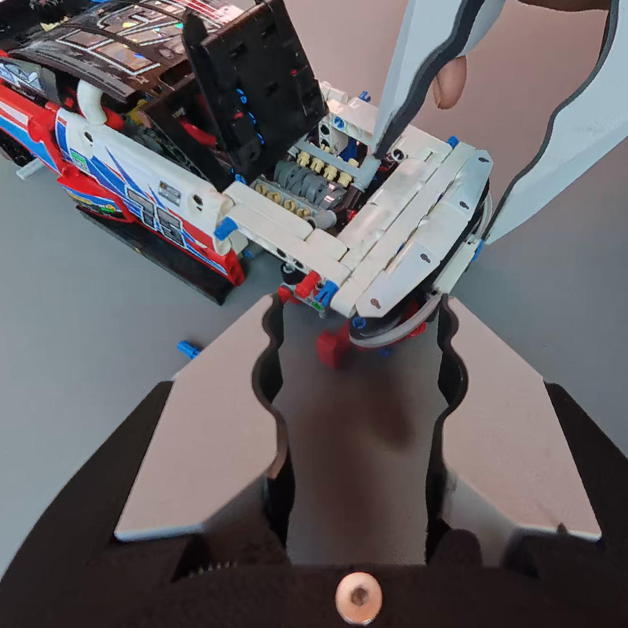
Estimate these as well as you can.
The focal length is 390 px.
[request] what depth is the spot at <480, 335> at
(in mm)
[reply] about 103 mm
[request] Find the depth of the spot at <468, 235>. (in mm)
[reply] about 157 mm
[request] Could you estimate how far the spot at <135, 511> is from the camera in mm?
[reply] about 67 mm
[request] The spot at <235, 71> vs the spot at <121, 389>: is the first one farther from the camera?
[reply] no
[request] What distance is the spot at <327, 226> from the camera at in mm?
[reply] about 165 mm
